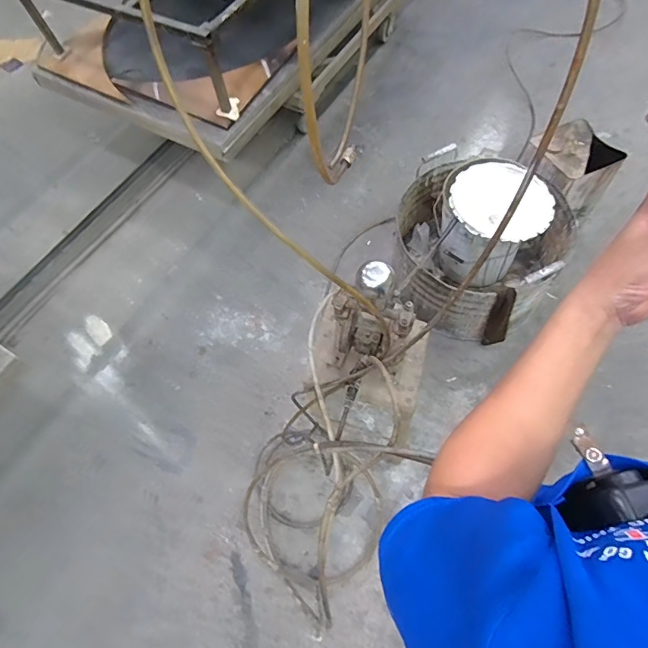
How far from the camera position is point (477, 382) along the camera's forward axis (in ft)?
4.94

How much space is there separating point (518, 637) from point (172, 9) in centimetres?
254.3

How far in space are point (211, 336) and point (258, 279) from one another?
28.8 centimetres

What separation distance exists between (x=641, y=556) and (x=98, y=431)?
5.385 feet

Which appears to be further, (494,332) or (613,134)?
(613,134)

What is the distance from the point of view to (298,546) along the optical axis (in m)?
1.32

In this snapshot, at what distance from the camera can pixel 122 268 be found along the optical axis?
5.992ft

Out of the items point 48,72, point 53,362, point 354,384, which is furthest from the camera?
point 48,72

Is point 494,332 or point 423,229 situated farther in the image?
point 423,229

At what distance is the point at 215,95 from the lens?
5.117 ft

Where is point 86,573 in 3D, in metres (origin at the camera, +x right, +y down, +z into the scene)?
(-0.718, 0.755, 1.319)

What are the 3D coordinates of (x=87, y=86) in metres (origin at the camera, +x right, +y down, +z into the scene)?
(-0.924, -0.929, 1.707)

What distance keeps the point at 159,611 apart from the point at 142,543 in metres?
0.20

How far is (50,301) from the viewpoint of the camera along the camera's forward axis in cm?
174.0

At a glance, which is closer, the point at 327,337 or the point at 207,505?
the point at 327,337

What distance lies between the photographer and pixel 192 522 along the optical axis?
1.37m

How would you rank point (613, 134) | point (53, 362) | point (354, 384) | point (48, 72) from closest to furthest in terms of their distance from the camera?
point (354, 384)
point (53, 362)
point (48, 72)
point (613, 134)

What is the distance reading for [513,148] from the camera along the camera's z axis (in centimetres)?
199.0

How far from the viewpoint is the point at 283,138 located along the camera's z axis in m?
1.88

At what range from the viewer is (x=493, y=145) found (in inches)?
79.64

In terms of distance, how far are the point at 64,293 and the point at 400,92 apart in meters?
1.86

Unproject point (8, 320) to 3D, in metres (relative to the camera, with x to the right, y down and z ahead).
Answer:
(-1.204, -0.012, 1.664)

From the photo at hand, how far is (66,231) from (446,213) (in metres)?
1.63
